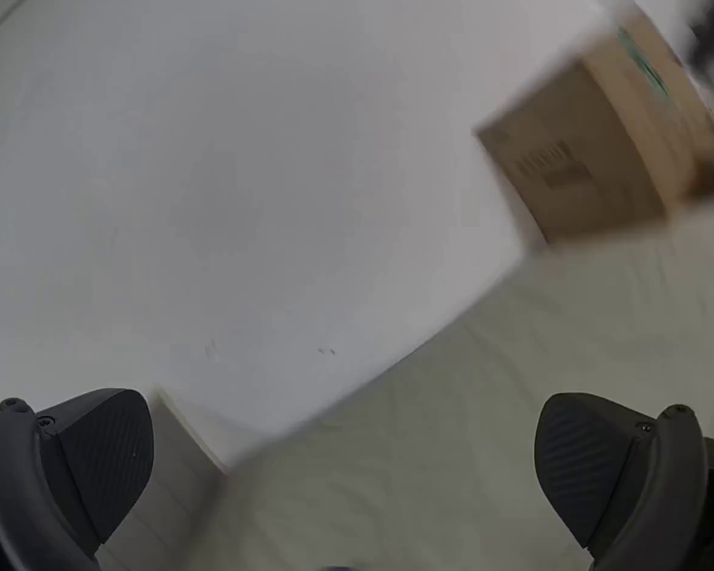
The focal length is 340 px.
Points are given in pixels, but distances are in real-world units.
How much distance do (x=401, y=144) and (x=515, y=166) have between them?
0.423 metres

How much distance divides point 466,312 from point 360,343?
400 millimetres

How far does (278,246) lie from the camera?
3.675ft

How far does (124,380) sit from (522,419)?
127.0cm

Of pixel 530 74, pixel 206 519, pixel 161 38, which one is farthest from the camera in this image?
pixel 530 74

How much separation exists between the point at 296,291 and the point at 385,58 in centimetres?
92.6

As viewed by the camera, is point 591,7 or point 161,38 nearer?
point 161,38

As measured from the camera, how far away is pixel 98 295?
1037mm

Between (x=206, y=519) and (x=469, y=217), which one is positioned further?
(x=469, y=217)

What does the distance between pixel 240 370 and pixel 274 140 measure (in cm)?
80.7

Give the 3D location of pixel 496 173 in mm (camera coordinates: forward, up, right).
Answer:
(1211, 417, 543)

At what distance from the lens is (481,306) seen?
3.888 ft

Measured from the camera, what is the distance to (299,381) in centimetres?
116.3

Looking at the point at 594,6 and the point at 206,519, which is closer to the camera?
the point at 206,519

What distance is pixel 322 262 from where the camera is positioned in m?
1.145

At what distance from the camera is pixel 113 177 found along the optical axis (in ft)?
3.305

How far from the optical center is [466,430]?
0.649 m

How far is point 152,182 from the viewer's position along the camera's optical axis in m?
1.033

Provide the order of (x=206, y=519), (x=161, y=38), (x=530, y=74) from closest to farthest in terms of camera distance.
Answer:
(x=206, y=519)
(x=161, y=38)
(x=530, y=74)

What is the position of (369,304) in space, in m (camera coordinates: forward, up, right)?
(1.177, -0.065, 0.043)

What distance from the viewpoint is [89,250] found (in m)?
1.017

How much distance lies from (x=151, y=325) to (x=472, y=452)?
106.5 cm

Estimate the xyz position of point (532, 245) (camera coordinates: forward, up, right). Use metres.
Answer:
(1.255, 0.139, 0.697)
